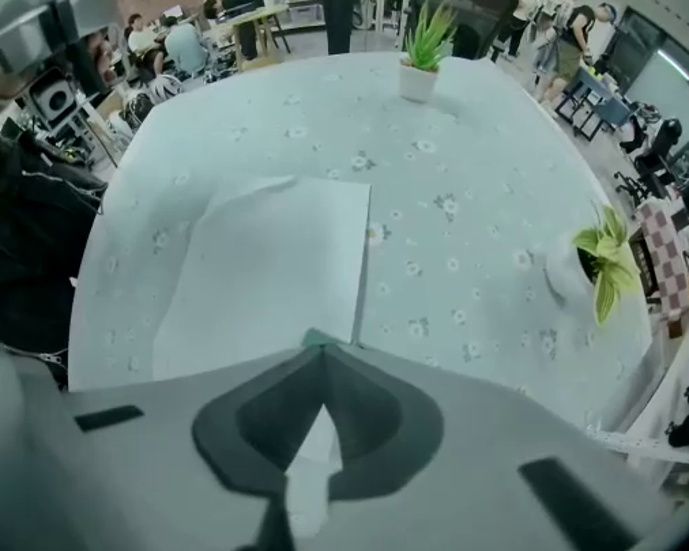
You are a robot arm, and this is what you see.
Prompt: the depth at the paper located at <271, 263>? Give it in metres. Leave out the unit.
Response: 0.154

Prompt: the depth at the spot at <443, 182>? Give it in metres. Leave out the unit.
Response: 0.178

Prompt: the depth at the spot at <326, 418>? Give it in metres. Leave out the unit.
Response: 0.131

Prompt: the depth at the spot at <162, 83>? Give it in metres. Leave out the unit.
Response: 1.053

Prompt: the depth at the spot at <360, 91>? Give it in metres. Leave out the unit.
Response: 0.218

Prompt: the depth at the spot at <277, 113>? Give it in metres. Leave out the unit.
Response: 0.205

